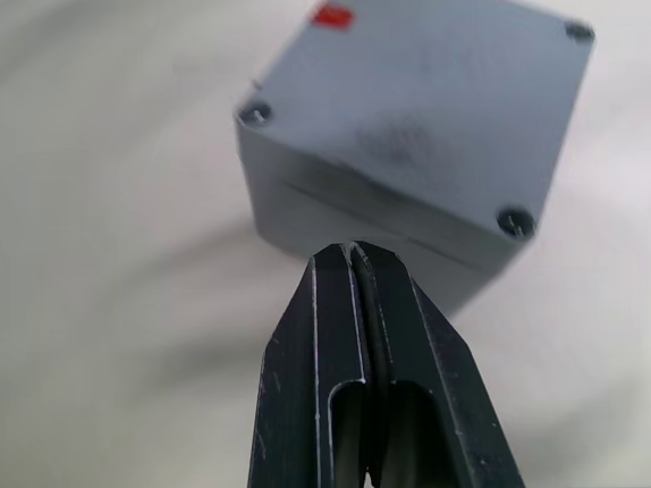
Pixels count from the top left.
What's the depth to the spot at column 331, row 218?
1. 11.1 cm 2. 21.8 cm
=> 1.
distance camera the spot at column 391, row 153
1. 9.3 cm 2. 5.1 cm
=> 1.
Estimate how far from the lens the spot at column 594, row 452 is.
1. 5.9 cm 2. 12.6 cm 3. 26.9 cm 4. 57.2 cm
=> 2.
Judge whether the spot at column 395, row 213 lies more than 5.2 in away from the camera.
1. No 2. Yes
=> 1.
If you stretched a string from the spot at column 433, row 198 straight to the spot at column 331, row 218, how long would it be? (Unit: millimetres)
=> 30 mm
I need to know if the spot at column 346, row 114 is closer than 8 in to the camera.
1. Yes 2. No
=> 1.
